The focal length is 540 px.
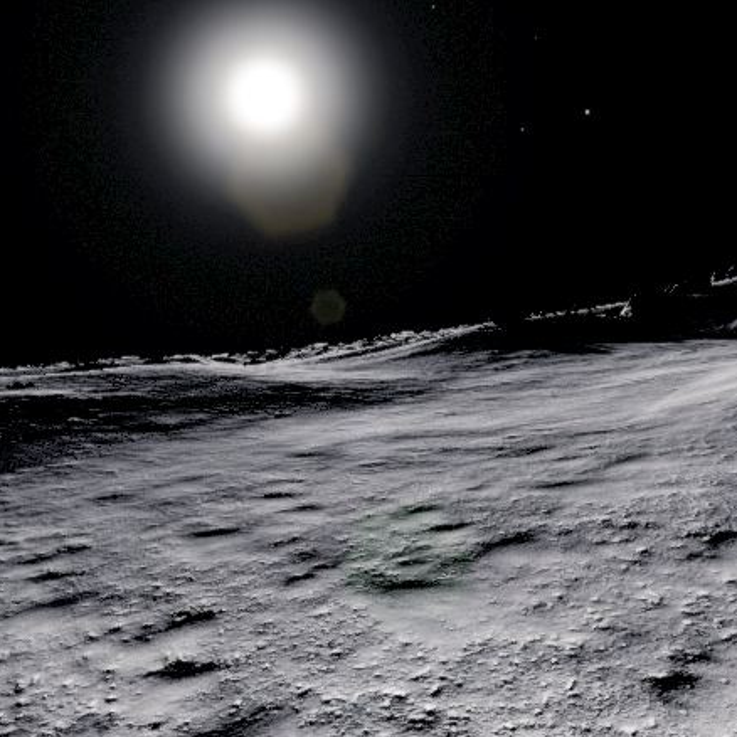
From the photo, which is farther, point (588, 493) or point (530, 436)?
point (530, 436)

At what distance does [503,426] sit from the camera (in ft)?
48.8

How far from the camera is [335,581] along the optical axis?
646cm

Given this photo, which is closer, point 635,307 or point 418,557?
point 418,557

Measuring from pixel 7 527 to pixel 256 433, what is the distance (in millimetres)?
8062

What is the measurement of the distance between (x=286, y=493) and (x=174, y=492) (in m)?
2.77

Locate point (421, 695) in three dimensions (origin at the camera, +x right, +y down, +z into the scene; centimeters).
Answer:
(38, 244, 405)

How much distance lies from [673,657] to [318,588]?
3.62m

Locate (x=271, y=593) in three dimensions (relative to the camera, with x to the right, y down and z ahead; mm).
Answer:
(-1155, 2656, 6318)

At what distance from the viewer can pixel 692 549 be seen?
587 cm

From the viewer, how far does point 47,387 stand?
27037mm

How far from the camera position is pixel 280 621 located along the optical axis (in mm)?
5578

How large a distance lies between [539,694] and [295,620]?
8.52 ft

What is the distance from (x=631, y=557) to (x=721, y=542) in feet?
3.09

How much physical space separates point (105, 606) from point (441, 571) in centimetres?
410

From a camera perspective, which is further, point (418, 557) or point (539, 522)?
point (539, 522)

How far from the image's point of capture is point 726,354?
23.7 m

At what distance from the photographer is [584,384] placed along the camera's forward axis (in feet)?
69.0

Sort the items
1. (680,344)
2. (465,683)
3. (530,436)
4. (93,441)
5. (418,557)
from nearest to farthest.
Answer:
(465,683) → (418,557) → (530,436) → (93,441) → (680,344)

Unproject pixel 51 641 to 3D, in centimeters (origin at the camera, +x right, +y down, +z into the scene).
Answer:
(-343, 296, 568)

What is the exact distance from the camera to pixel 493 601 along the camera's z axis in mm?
5421

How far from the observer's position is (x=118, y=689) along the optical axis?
4.65 m

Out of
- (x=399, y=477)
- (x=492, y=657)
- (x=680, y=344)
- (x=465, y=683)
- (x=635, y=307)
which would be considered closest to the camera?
(x=465, y=683)
